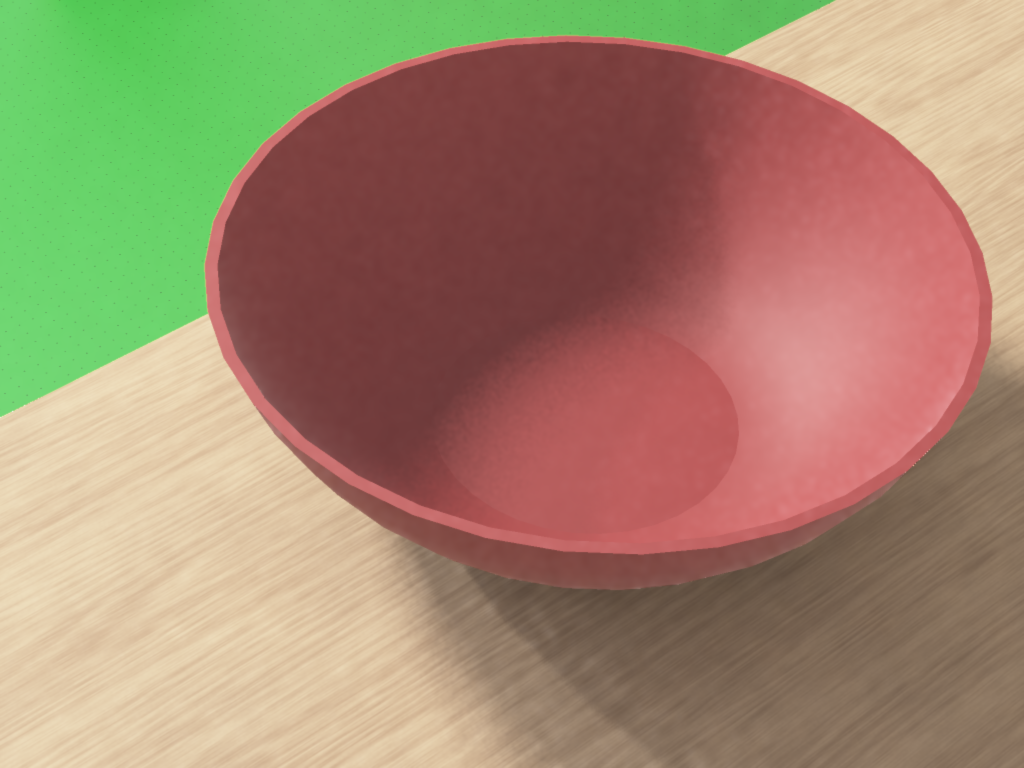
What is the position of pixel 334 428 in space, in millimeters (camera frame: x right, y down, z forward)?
(-43, 11, 489)

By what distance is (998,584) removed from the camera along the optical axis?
1.594ft

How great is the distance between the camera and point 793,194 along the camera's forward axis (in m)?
0.536

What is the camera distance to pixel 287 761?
0.442 meters

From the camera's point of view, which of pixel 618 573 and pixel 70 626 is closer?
pixel 618 573

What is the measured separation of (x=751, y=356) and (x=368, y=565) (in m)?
0.119

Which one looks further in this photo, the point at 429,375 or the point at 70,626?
the point at 429,375

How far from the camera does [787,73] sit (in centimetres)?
63.4

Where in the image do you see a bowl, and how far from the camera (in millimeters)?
[597, 306], 545 millimeters

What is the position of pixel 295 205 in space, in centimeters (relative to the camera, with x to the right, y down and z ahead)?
(-5.5, -4.5, 51.3)

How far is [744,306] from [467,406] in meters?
0.080

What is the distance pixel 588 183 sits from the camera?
552 millimetres

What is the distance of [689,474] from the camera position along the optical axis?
503 mm

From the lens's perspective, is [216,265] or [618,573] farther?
[216,265]

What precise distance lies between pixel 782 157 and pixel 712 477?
3.64 inches

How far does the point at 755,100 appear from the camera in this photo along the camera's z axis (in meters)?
0.537

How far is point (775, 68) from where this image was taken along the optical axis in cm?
63.6

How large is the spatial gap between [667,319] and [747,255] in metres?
0.027
